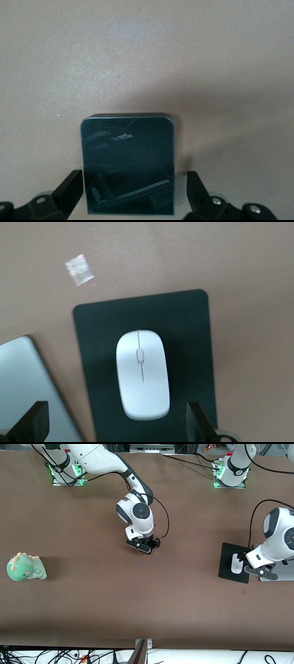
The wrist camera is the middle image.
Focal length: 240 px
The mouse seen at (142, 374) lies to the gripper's right.
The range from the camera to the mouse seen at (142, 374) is 27.9 cm.
